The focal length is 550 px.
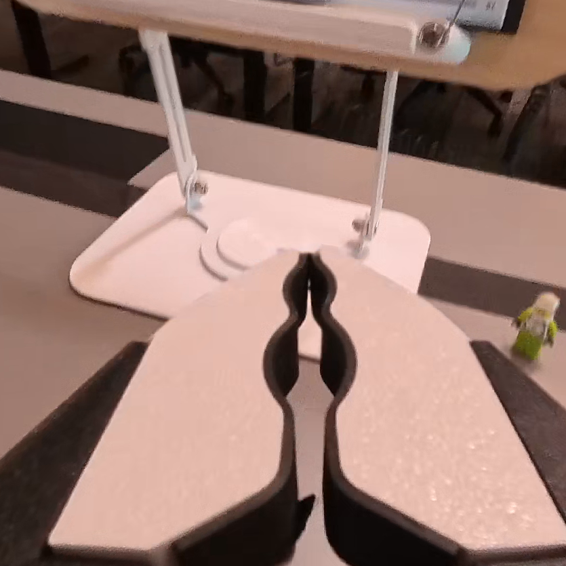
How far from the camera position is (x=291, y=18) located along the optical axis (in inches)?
9.89

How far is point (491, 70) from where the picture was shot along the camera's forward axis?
0.250 m

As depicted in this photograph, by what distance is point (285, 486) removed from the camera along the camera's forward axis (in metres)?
0.071

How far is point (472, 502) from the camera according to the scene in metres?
0.067

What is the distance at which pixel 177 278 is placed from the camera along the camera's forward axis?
36.9cm

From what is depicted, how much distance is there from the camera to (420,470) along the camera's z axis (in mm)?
71

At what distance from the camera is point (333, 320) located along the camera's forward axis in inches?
3.98

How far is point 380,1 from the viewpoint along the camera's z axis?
25.0cm

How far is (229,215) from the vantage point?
0.421 metres
